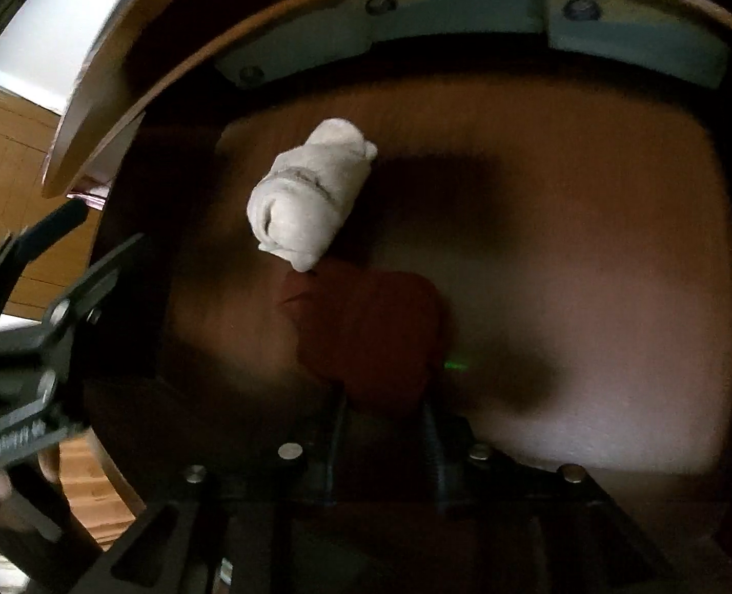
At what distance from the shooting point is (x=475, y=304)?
130 millimetres

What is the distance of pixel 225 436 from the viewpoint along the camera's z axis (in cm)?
17.9

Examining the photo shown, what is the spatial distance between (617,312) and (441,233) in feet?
0.292

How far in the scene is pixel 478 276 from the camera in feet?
0.431

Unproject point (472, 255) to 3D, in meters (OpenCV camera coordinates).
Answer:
(0.047, -0.019, 0.134)

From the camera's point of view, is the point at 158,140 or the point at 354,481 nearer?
the point at 354,481

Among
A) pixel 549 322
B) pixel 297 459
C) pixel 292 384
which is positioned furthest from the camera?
pixel 292 384

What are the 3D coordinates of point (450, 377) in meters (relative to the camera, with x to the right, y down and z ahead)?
(0.037, 0.035, 0.131)

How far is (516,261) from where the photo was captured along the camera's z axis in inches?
4.94

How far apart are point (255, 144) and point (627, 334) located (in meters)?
0.264

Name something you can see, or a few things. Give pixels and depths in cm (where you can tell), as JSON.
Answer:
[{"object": "dark red roll", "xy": [371, 337]}, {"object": "white roll", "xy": [307, 197], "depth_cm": 12.9}, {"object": "drawer floor", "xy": [607, 275], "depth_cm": 10.6}]

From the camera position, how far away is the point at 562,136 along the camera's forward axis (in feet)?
0.400

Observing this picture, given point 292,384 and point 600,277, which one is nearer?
point 600,277

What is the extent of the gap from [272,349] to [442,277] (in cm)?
10.3

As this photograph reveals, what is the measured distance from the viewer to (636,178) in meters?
0.102

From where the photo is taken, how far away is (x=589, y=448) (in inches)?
3.91

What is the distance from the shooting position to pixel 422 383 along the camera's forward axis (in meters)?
0.123

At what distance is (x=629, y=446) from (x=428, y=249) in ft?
0.438
